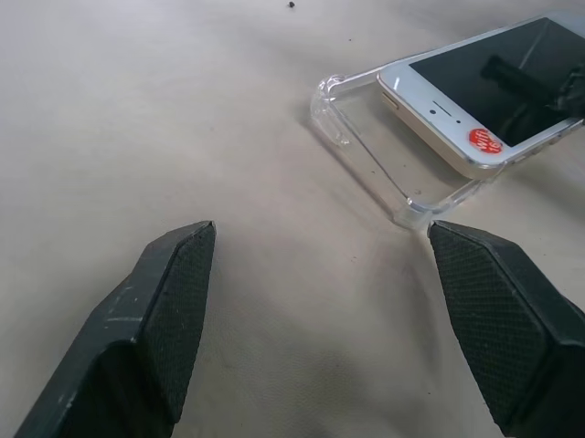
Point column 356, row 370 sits 3.5 inches from the camera.
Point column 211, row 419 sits 3.1 inches from the camera.
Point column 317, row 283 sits 3.9 inches from the camera.
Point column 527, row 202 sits 5.0 inches from the camera.
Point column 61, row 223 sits 4.0 inches from the camera.
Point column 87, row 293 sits 3.6 inches from the camera.
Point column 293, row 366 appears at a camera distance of 3.4 inches.
